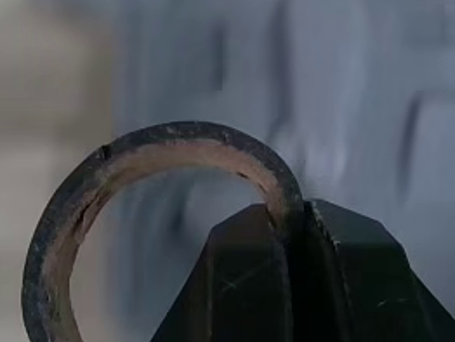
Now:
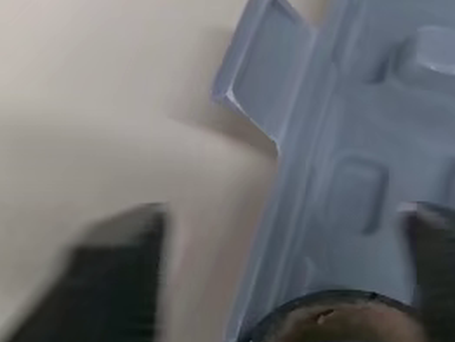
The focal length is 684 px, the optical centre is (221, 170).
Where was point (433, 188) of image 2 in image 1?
[266, 29]
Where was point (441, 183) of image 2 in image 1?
[272, 25]
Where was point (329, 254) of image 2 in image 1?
[186, 117]
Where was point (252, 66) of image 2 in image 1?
out of view
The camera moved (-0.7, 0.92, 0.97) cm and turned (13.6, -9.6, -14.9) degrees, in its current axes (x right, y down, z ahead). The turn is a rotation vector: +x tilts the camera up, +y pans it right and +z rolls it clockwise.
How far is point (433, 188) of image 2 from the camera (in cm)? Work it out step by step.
In image 1: (266, 29)
Lens distortion: small
With the camera's turn undone = (266, 29) rotated by (-13.6, 9.6, 14.9) degrees = (395, 222)
Disparity in x = 395 - 433 = -38 px
Pixels from centre = 395 - 221 = 174 px
Depth = (focal length · move right - pixels from centre · move ahead) / disparity = (684 · (-0.7) - 174 · 0.97) / (-38) = (-478.8 - 168.78) / (-38) = -647.58 / (-38) = 17.0 cm
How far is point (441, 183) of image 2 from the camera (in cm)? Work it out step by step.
In image 1: (272, 25)
Lens distortion: small
With the camera's turn undone = (272, 25) rotated by (-13.6, 9.6, 14.9) degrees = (402, 219)
Disparity in x = 402 - 441 = -39 px
Pixels from centre = 402 - 221 = 181 px
Depth = (focal length · move right - pixels from centre · move ahead) / disparity = (684 · (-0.7) - 181 · 0.97) / (-39) = (-478.8 - 175.57) / (-39) = -654.37 / (-39) = 16.8 cm
